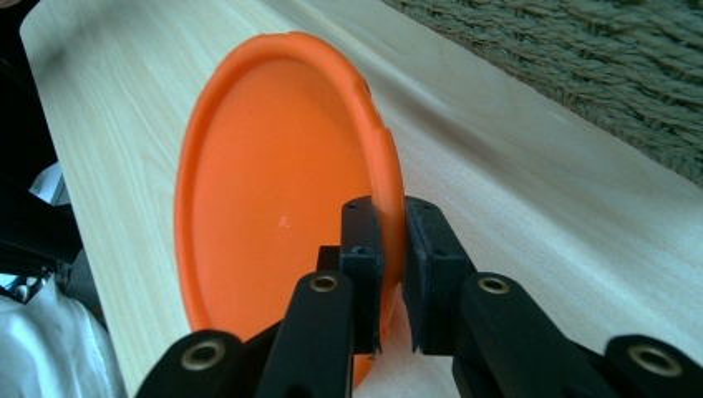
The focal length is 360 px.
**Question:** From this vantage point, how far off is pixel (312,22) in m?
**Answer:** 0.232m.

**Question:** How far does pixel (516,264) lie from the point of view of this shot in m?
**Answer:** 0.138m.

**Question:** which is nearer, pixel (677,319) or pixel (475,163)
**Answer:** Pixel (677,319).

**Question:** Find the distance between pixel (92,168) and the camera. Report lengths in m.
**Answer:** 0.276m.

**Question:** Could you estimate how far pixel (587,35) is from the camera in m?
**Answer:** 0.113m.

